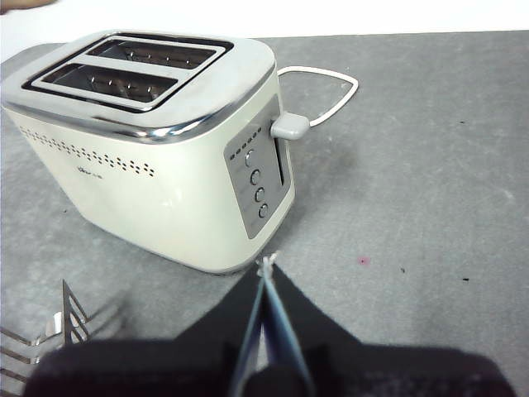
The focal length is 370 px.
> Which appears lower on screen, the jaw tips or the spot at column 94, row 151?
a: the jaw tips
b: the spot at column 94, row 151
a
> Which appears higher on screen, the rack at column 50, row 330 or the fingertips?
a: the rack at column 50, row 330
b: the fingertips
b
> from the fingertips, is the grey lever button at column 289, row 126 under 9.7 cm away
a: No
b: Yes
a
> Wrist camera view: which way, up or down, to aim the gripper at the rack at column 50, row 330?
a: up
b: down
b
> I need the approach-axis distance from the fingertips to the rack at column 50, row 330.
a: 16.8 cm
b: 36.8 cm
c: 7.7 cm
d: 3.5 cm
a
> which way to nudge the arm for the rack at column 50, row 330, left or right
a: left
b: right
a
